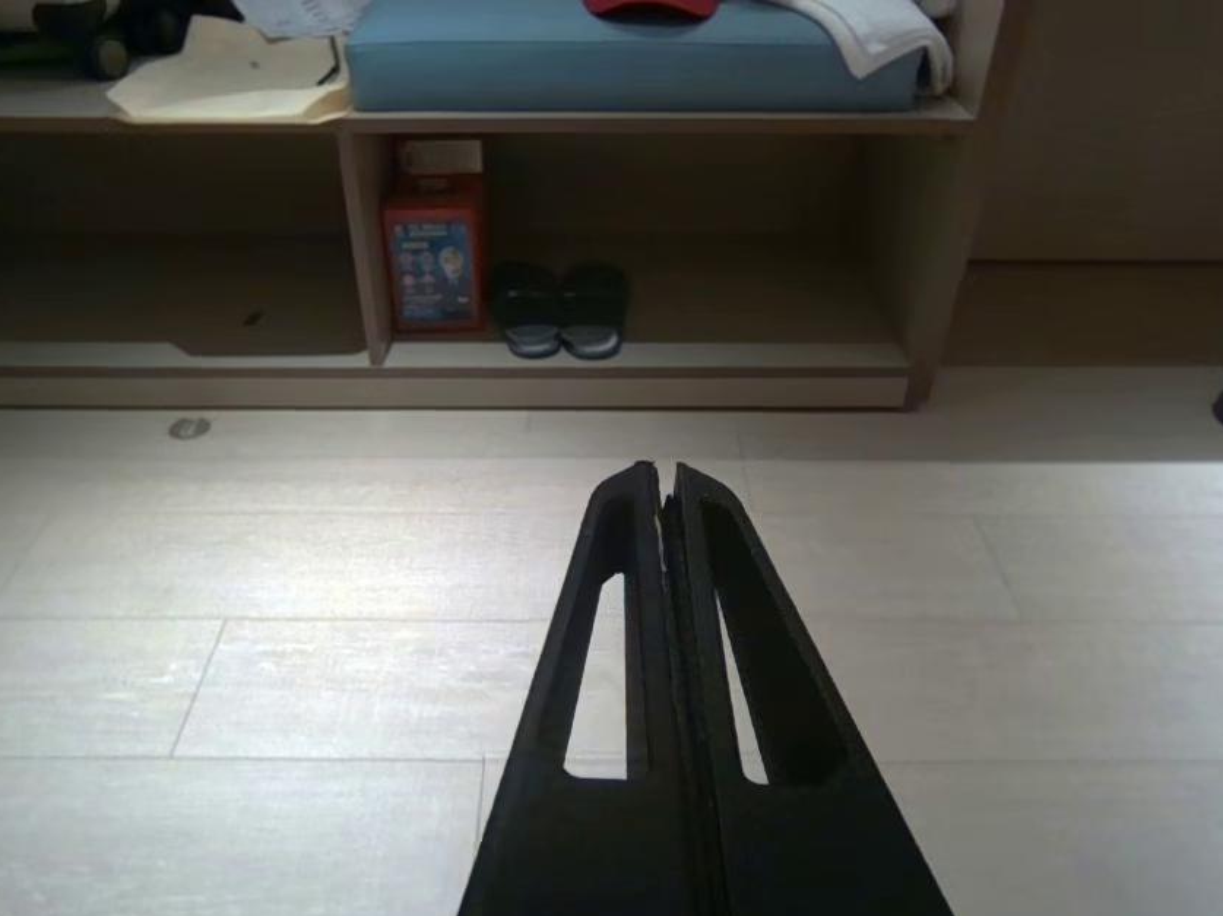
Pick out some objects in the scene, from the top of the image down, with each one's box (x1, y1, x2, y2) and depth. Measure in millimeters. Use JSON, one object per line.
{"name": "blue folded mattress", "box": [346, 0, 923, 112], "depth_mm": 1143}
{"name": "white paper sheet", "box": [108, 16, 349, 123], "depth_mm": 1295}
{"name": "red box", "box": [383, 140, 485, 333], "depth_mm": 1358}
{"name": "dark gray slipper", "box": [488, 262, 561, 359], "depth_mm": 1471}
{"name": "dark gray slipper", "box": [561, 263, 630, 361], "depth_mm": 1488}

